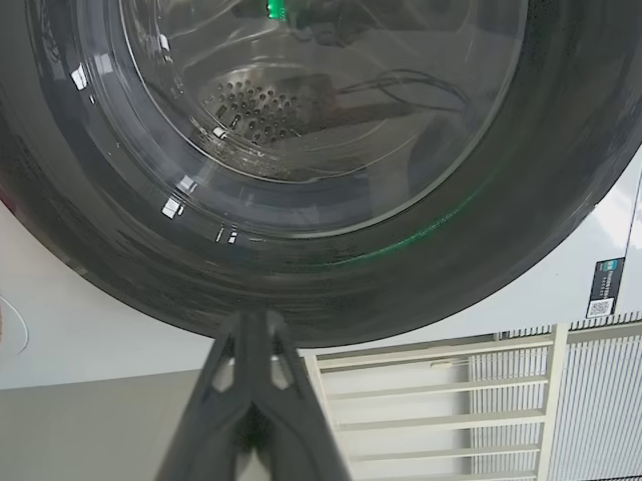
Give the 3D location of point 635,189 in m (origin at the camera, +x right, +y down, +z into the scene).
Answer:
(0.269, -0.043, 0.444)

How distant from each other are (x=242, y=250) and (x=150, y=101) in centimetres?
14.9

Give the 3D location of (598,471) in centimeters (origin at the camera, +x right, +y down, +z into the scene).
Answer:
(109.0, 91.1, 193.9)

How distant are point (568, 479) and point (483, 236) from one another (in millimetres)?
2040

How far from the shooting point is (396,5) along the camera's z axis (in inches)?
14.04

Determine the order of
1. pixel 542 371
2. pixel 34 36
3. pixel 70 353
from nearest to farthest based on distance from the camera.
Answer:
pixel 34 36 < pixel 70 353 < pixel 542 371

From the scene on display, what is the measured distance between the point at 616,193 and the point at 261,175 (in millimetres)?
307

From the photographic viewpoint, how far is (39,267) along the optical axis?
425mm

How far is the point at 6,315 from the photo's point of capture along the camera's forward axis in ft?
1.470

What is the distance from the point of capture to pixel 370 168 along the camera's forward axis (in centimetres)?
42.0

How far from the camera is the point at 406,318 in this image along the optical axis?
42.2 cm

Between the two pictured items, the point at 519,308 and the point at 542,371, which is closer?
the point at 519,308

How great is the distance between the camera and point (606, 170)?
343 mm

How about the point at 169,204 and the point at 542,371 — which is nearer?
the point at 169,204

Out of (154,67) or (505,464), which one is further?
(505,464)

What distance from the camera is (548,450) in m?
1.829

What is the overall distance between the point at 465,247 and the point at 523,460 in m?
1.868

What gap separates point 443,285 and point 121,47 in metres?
0.317

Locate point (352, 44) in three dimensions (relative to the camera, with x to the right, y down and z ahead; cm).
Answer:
(2.2, -14.6, 37.5)

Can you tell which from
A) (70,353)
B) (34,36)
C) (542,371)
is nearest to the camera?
(34,36)

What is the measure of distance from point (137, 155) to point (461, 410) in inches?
69.70

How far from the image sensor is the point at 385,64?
1.243 feet

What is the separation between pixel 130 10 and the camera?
0.356 m
